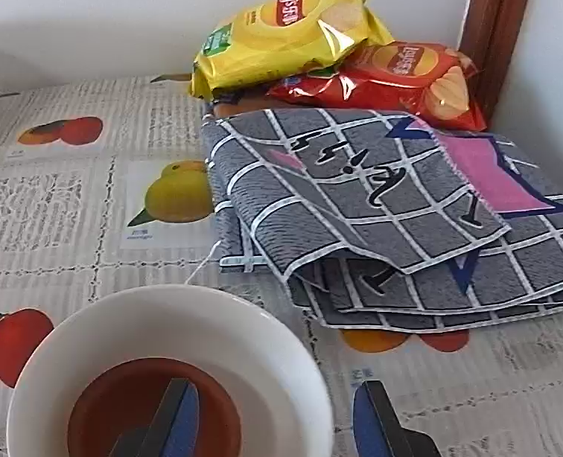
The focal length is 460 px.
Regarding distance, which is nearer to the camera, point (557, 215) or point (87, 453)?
point (87, 453)

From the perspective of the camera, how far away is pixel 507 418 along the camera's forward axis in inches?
8.57

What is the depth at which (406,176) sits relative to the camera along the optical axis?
32.1 cm

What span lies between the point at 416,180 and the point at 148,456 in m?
0.28

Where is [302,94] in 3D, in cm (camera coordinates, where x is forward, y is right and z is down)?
(42.4, 2.0, -12.8)

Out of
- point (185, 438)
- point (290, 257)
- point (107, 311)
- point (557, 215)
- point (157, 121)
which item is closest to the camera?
point (185, 438)

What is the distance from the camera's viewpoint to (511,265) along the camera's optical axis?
27.2cm

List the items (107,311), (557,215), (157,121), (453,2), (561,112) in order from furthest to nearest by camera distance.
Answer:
(453,2), (561,112), (157,121), (557,215), (107,311)

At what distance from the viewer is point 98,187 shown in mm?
334

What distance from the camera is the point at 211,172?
313 millimetres

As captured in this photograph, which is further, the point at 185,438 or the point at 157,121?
the point at 157,121

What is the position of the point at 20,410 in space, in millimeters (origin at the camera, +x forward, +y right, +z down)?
(143, -99, 66)

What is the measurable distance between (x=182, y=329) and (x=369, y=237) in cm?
12.5

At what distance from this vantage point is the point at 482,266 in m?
0.28

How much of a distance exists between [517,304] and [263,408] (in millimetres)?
175

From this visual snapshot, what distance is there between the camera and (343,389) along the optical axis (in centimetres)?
22.9

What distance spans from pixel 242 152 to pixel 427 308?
146 mm

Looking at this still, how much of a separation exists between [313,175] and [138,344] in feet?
0.55

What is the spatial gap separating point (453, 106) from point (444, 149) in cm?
7.2

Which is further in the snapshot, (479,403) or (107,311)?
(479,403)

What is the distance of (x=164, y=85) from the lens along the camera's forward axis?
1.567 ft

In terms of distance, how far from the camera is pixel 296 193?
0.25 meters

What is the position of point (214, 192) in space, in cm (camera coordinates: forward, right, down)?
(30.4, -4.5, -2.4)
